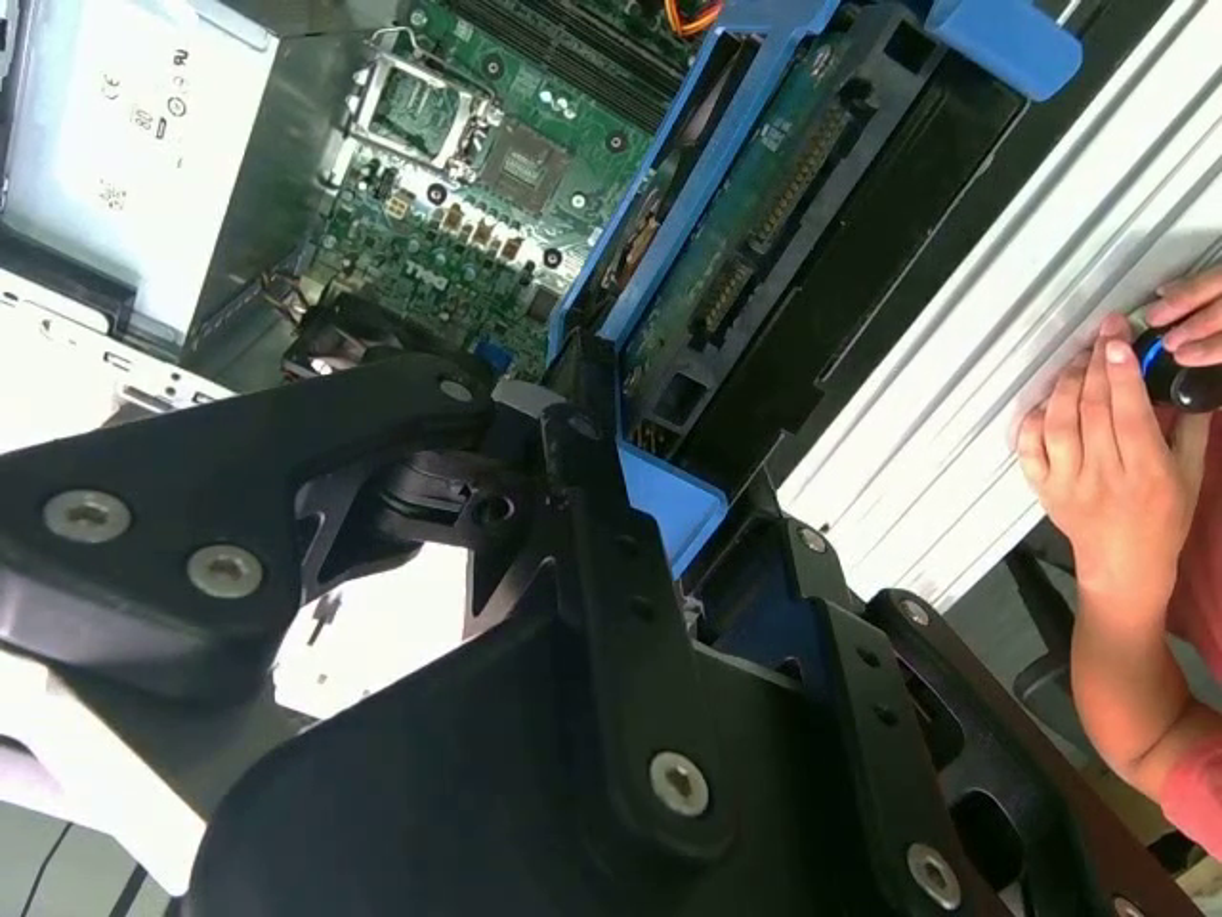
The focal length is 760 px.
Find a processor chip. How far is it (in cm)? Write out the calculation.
Position in the image: (524, 170)
Endpoints: (491, 151), (557, 184)
Span in the image = sqrt((557 - 491)^2 + (184 - 151)^2) = 74 px
Real span ≈ 4.1 cm
Distance = focal length * real span / span in the image = 760 * 4.1 / 74 = 42.1 cm
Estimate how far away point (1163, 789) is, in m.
0.622
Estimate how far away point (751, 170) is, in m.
0.129
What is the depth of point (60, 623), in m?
0.062
